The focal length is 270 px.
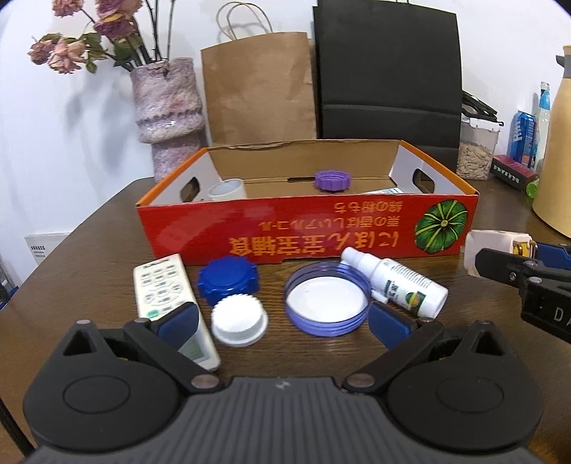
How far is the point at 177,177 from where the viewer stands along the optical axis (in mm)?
309

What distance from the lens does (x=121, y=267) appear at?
0.265 m

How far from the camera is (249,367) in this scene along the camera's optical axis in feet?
0.532

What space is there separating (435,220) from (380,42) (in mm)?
318

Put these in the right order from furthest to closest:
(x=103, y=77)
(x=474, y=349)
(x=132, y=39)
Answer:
(x=103, y=77) > (x=132, y=39) > (x=474, y=349)

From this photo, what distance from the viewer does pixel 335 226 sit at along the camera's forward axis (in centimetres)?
22.6

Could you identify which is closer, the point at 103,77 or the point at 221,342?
the point at 221,342

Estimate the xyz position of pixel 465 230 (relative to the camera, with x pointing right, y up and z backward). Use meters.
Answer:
(0.183, 0.009, -0.223)

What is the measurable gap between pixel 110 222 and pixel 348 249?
0.376 metres

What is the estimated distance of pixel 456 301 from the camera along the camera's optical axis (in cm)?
19.1

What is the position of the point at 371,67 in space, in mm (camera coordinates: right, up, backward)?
(140, 275, -347)

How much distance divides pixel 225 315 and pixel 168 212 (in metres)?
0.108

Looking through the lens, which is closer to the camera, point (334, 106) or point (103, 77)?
point (334, 106)

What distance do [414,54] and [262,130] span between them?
11.97 inches

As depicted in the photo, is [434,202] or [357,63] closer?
[434,202]

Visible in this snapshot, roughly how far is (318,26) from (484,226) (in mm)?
388

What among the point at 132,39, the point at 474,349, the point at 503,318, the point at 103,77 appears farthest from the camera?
the point at 103,77

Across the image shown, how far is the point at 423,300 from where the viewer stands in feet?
0.555

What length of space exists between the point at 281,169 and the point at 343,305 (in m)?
0.291

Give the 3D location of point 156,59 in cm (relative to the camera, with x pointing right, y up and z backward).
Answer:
(-21.9, 30.6, -34.0)

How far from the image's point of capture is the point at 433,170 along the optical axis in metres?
0.291

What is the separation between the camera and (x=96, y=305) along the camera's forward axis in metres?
0.213

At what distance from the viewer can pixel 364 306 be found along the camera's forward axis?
7.69 inches
